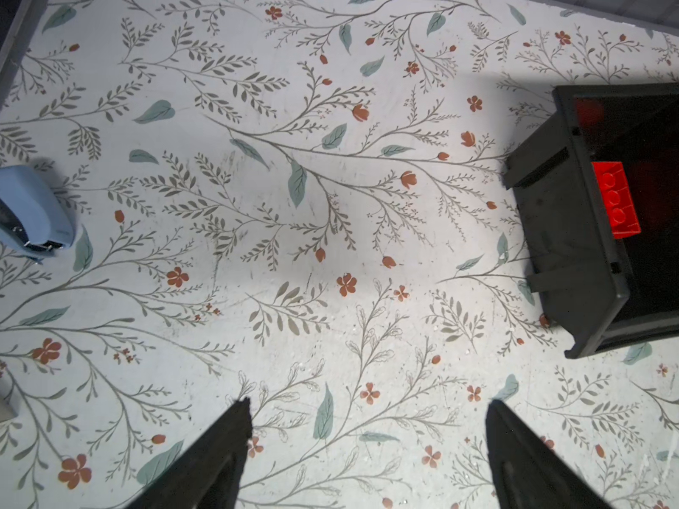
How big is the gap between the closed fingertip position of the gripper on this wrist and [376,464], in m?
0.144

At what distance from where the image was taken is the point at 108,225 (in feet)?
0.764

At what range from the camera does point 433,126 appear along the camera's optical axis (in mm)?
264

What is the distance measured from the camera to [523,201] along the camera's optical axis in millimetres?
242

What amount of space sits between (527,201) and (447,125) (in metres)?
0.099

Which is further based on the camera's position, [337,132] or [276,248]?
[337,132]

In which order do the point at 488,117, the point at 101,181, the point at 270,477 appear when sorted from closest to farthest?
1. the point at 270,477
2. the point at 101,181
3. the point at 488,117

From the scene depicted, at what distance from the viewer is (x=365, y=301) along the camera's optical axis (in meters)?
0.228

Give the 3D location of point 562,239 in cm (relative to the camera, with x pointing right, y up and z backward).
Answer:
(16.8, 1.0, -19.9)

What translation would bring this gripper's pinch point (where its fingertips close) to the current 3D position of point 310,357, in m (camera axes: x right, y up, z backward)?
(-0.030, -0.023, -0.123)

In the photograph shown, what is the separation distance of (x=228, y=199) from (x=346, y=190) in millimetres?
97

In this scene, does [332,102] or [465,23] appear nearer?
[332,102]

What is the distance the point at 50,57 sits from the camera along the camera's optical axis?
26.0 centimetres

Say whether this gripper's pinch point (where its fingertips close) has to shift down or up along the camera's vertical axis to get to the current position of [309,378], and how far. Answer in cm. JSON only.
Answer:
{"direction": "down", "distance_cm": 3.6}

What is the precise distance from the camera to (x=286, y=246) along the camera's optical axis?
23.5 cm

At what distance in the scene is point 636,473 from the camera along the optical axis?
0.682 ft

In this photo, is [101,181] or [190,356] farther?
[101,181]

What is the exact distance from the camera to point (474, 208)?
24.9 cm

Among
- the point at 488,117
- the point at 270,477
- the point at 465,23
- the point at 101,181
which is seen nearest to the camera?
the point at 270,477

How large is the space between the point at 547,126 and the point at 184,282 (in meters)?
0.296

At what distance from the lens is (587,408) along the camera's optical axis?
217 millimetres

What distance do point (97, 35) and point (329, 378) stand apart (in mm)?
335

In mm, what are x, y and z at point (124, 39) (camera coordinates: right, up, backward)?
(-186, 176, -267)

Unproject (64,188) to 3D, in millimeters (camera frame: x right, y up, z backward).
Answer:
(-207, 47, -237)

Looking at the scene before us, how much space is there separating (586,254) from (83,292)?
0.353 meters

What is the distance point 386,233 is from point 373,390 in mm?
117

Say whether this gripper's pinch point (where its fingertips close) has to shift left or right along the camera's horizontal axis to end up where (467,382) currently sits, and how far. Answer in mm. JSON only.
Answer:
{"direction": "right", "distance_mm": 93}
